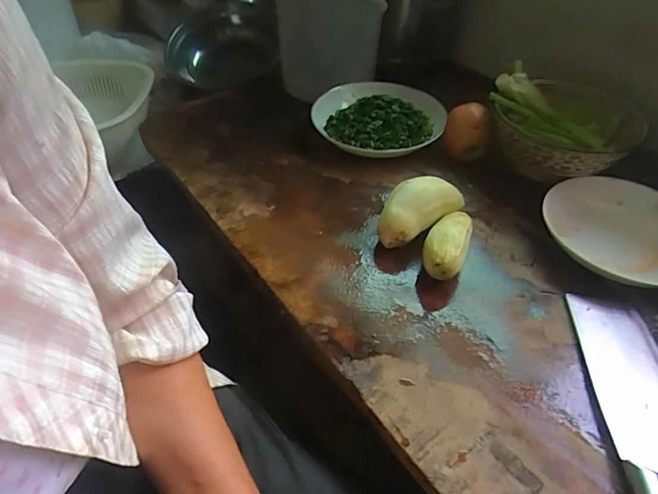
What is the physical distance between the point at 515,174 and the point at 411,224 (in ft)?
0.64

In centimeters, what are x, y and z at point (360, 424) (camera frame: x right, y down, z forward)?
(4.9, 27.1, 65.7)

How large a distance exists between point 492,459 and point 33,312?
0.33 metres

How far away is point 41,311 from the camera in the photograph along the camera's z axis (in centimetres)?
18.8

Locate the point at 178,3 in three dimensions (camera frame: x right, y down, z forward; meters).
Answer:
(-0.385, -0.625, 1.106)

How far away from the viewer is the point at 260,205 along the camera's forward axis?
1.842 feet

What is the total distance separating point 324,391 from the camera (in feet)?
2.39

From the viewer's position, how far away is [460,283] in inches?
18.73

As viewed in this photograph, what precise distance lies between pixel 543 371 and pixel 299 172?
0.40 m

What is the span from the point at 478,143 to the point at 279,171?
283 millimetres

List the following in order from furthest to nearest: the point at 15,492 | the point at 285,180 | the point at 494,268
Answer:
1. the point at 285,180
2. the point at 494,268
3. the point at 15,492

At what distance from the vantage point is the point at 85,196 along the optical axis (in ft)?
0.83

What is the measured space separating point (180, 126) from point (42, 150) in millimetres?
550

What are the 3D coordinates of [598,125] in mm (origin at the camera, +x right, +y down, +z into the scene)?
(363, -164, 582)

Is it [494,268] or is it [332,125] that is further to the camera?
[332,125]

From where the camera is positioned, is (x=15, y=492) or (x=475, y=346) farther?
(x=475, y=346)

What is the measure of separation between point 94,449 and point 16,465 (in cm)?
3.4

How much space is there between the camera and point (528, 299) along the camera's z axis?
458 millimetres

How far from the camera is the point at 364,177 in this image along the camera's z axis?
62.0 cm

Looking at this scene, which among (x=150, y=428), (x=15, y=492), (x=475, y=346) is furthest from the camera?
(x=475, y=346)

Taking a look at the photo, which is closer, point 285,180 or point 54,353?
point 54,353

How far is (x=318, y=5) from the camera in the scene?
2.676 feet

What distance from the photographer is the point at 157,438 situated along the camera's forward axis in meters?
0.31
